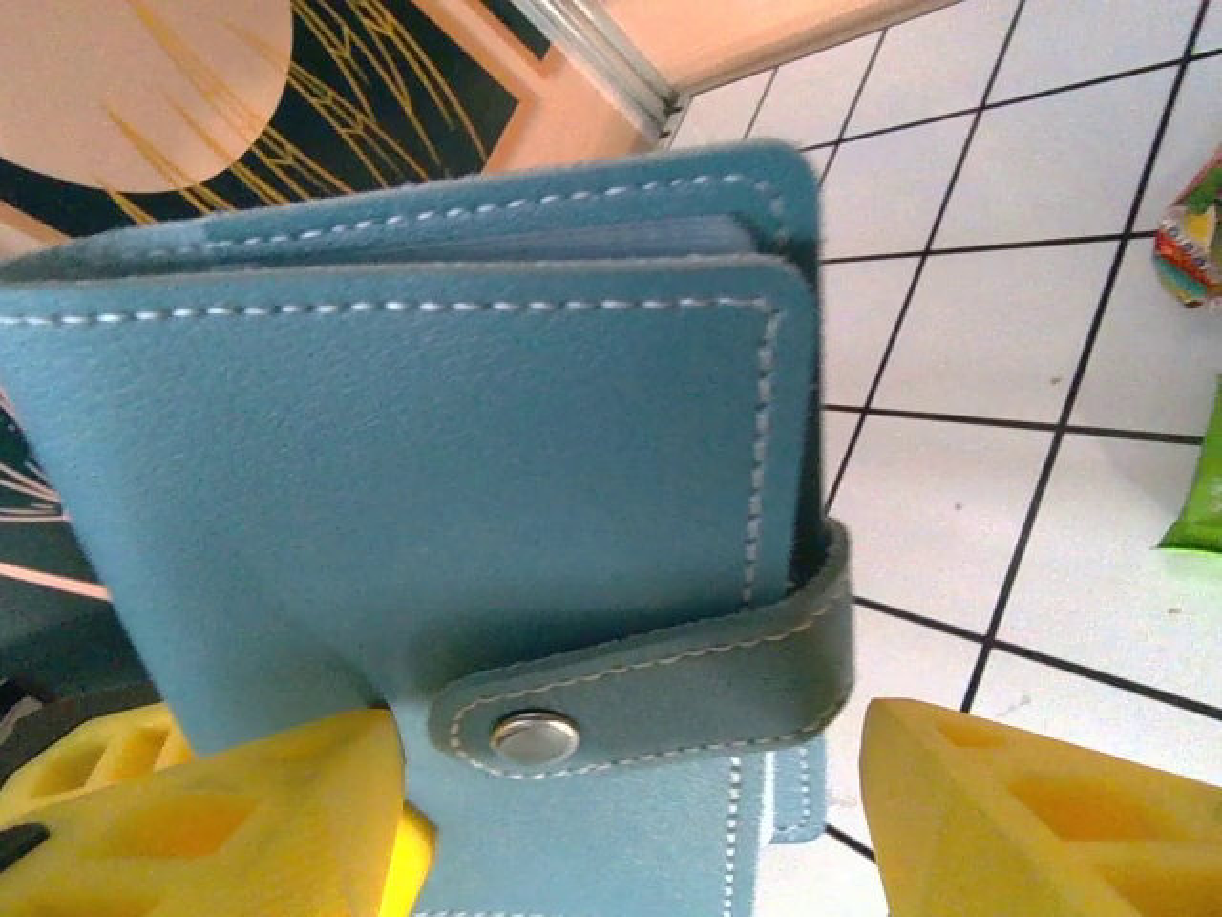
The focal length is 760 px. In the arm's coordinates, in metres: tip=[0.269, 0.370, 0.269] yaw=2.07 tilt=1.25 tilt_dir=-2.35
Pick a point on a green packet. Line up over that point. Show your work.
Green packet: at (1198, 526)
Spot straight below the gripper: (627, 745)
Error right in the picture ≈ 0.064 m
Error up in the picture ≈ 0.117 m
Picture right, in the arm's axes = (cos(yaw), sin(yaw)) = (cos(2.07), sin(2.07)) = (-0.479, 0.878)
Picture up, in the arm's axes = (-sin(yaw), cos(yaw)) = (-0.878, -0.479)
Move = error right · picture right + error up · picture up = 0.064 · (-0.479, 0.878) + 0.117 · (-0.878, -0.479) = (-0.133, 0.000) m
Goal = tip + move = (0.269, 0.370) + (-0.133, 0.000) = (0.136, 0.370) m
Length of the move = √((-0.133)² + 0.000²) = 0.133 m
Lined up before the move (within 0.02 m)? 0.133 ≥ 0.02, so no
